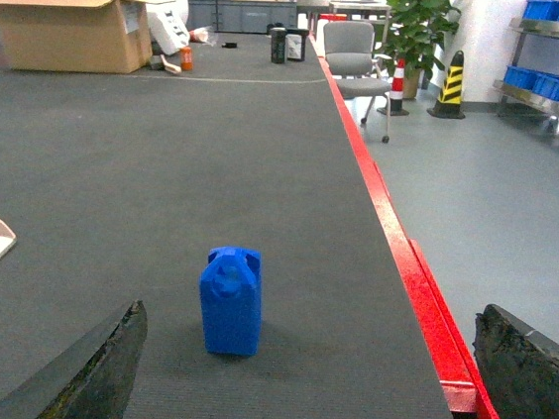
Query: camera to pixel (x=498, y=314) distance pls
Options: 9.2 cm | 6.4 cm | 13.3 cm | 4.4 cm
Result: 9.2 cm
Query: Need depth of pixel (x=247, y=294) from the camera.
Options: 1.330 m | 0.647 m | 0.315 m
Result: 0.315 m
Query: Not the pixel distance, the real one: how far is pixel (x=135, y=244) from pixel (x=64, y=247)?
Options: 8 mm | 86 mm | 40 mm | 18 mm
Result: 86 mm
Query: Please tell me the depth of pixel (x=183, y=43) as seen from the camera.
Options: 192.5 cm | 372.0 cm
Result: 192.5 cm
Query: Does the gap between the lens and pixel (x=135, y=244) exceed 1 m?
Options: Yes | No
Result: No
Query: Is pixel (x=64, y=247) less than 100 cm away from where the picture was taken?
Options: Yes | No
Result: Yes
